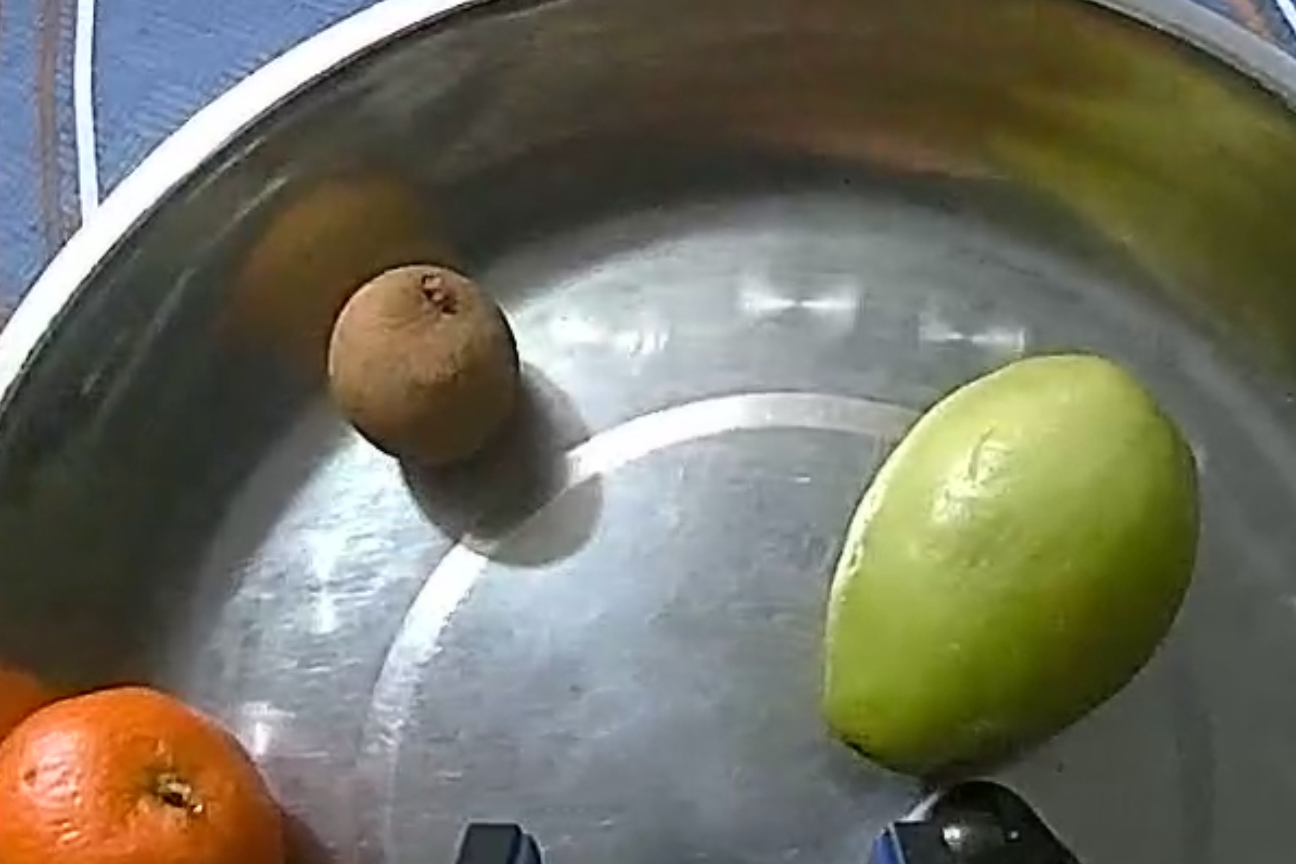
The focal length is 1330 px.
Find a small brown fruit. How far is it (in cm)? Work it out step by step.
Location: (426, 348)
Opposite edges: (361, 289), (487, 441)
Span in the image = √((487 - 361)² + (441 - 289)²) = 197 px
True span ≈ 2.7 cm
Depth = focal length × true span / span in the image = 1330 × 2.7 / 197 = 18.2 cm
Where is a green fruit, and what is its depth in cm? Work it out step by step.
Location: (1017, 552)
Opposite edges: (882, 763), (1137, 380)
Span in the image = √((1137 - 882)² + (763 - 380)²) = 460 px
True span ≈ 5.3 cm
Depth = focal length × true span / span in the image = 1330 × 5.3 / 460 = 15.3 cm
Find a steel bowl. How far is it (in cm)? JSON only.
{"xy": [763, 181], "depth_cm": 19.0}
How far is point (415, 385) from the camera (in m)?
0.17
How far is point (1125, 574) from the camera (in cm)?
14.1
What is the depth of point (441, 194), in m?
0.18
